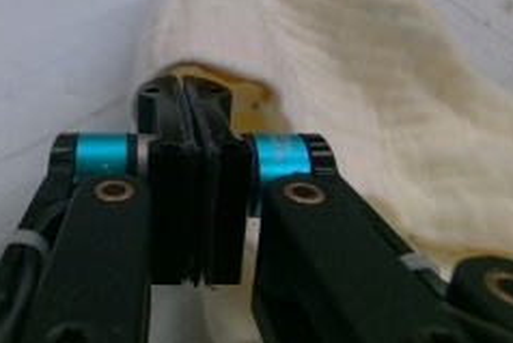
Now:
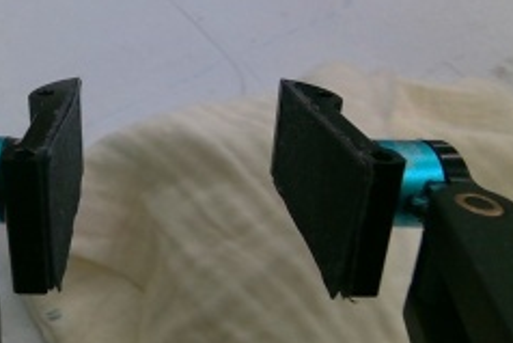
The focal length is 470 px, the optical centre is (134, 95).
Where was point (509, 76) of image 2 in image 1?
out of view
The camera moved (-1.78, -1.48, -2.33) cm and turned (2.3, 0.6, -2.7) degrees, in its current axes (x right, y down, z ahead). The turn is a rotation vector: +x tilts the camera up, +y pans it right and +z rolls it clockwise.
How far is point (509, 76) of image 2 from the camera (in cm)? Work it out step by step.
Same point in image 1: out of view, so can't triangulate
Depth ~ 28.6 cm
